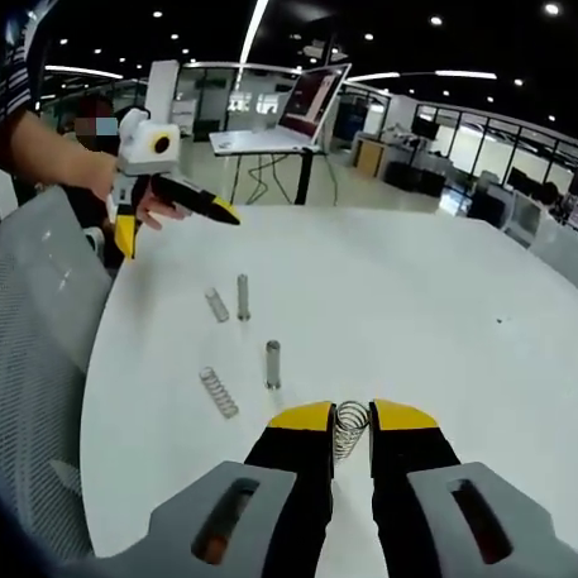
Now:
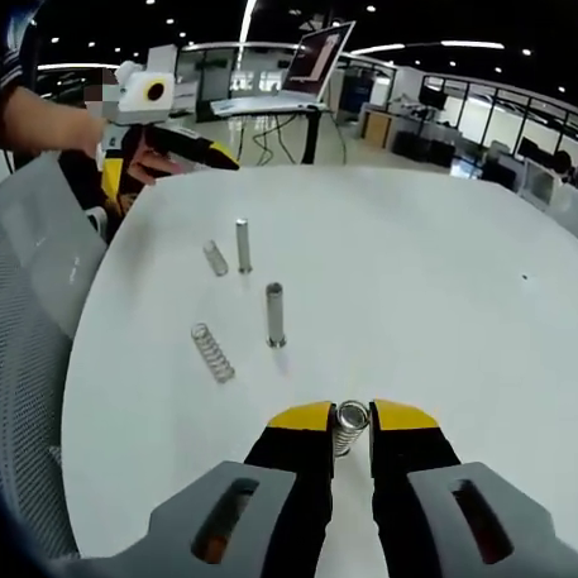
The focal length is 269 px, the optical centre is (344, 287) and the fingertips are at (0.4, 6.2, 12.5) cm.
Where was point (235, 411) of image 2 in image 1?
[239, 442]
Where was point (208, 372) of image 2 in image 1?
[215, 409]
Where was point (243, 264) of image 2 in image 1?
[242, 311]
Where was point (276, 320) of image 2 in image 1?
[273, 368]
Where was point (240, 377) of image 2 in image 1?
[243, 413]
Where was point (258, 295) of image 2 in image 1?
[257, 343]
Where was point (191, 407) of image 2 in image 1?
[201, 438]
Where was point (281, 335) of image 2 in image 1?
[277, 380]
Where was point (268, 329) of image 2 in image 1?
[266, 374]
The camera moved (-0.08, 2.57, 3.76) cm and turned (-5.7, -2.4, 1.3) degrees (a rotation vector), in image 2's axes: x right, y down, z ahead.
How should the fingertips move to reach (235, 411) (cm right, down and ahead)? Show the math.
Match in image 1: (239, 442)
Lens distortion: too large to triangulate
Depth ≈ 15.7 cm
Right of the camera ≈ -7.3 cm
Down from the camera ≈ 8.4 cm
From the fingertips = (right, down, depth) − fingertips = (-7.3, 8.4, 15.7) − (0.4, 6.2, 12.5) = (-7.7, 2.2, 3.2) cm
Would the fingertips close on that exact spot? no
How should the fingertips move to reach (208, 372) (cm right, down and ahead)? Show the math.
Match in image 1: (215, 409)
Lens distortion: too large to triangulate
Depth ≈ 17.5 cm
Right of the camera ≈ -10.1 cm
Down from the camera ≈ 6.4 cm
From the fingertips = (right, down, depth) − fingertips = (-10.1, 6.4, 17.5) − (0.4, 6.2, 12.5) = (-10.5, 0.2, 5.0) cm
Would the fingertips close on that exact spot? no
